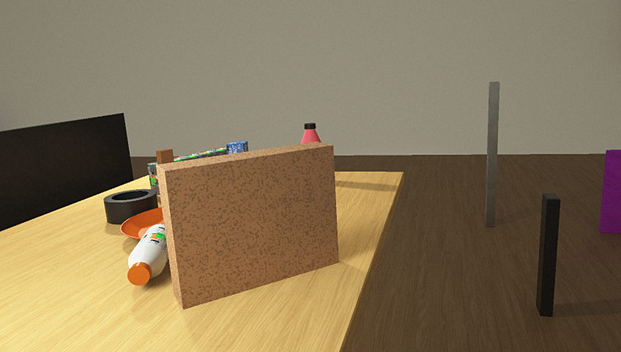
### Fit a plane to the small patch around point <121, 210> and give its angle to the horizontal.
approximately 90°

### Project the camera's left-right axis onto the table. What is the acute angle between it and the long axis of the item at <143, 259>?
approximately 84°

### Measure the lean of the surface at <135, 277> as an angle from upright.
approximately 0°

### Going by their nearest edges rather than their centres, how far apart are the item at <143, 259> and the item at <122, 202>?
approximately 7.8 inches

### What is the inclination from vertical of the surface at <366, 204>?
approximately 90°

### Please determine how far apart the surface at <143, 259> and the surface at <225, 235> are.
approximately 5.7 inches

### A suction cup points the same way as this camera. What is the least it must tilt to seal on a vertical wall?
approximately 13°

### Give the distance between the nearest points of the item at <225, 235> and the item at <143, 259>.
approximately 1.5 inches

